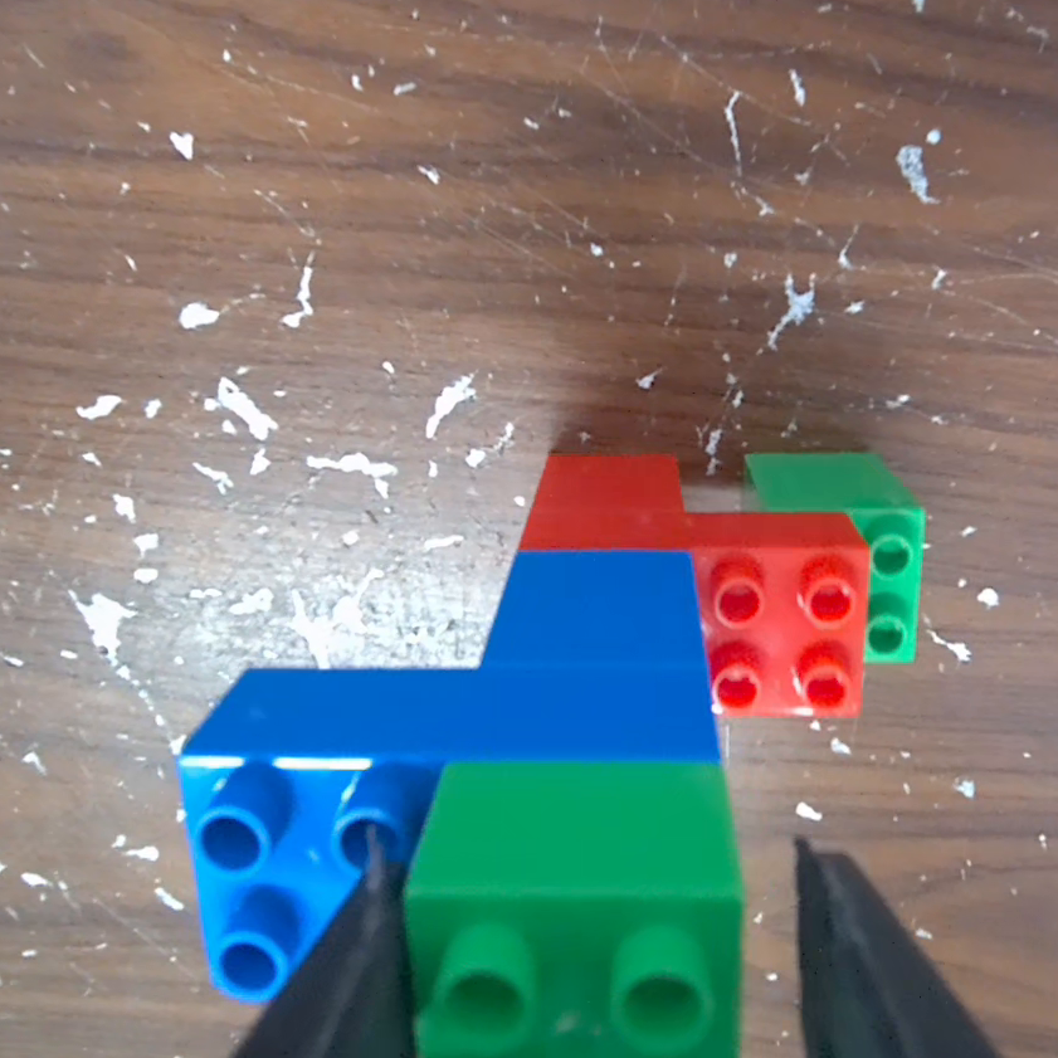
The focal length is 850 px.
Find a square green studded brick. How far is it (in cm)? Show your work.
Position in the image: (579, 863)
Endpoints: (413, 971), (740, 971)
Apparent size = 740 - 413 = 327 px
Actual size ~ 3.0 cm
Distance = focal length * actual size / apparent size = 850 * 3.0 / 327 = 7.8 cm
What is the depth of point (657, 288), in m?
0.200
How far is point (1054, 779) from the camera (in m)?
0.226
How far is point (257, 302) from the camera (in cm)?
20.4
